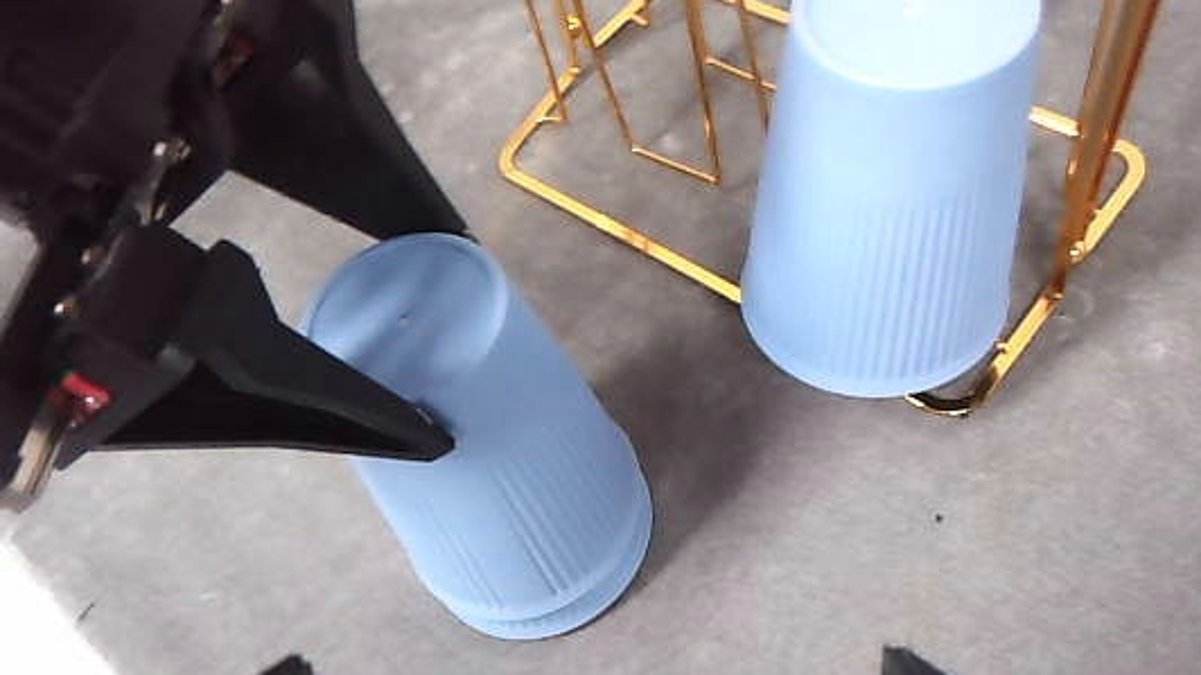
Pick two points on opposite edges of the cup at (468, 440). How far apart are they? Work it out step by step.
True span ≈ 6.6 cm
Opposite edges: (374, 496), (580, 374)
Span in the image = √((580 - 374)² + (496 - 374)²) = 239 px
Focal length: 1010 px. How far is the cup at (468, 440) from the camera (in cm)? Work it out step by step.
Distance = focal length × true span / span in the image = 1010 × 6.6 / 239 = 27.9 cm
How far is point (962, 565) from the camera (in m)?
0.322
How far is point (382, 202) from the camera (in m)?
0.260
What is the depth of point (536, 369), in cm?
26.2
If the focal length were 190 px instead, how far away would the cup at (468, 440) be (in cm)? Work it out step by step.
Distance = focal length × true span / span in the image = 190 × 6.6 / 239 = 5.2 cm
